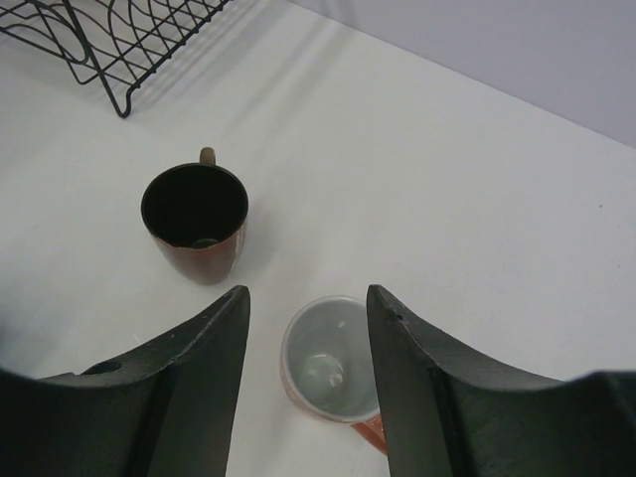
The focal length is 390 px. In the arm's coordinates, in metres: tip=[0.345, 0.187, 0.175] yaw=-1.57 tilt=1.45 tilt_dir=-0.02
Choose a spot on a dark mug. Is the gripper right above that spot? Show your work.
Dark mug: pixel (194, 214)
Where the gripper would land: (290, 352)
Gap right in the image ≈ -0.073 m
Gap up in the image ≈ 0.113 m
Image right, in the arm's axes = (cos(yaw), sin(yaw)) = (cos(-1.57), sin(-1.57)) = (0.001, -1.000)
Image up, in the arm's axes = (-sin(yaw), cos(yaw)) = (1.000, 0.001)
Move = gap right * image right + gap up * image up = -0.073 * (0.001, -1.000) + 0.113 * (1.000, 0.001) = (0.113, 0.073) m
New position = tip + move = (0.345, 0.187) + (0.113, 0.073) = (0.458, 0.260) m
Distance to move = sqrt(0.113^2 + 0.073^2) = 0.135 m
Lined up (within 0.02 m)? 0.135 >= 0.02, so no
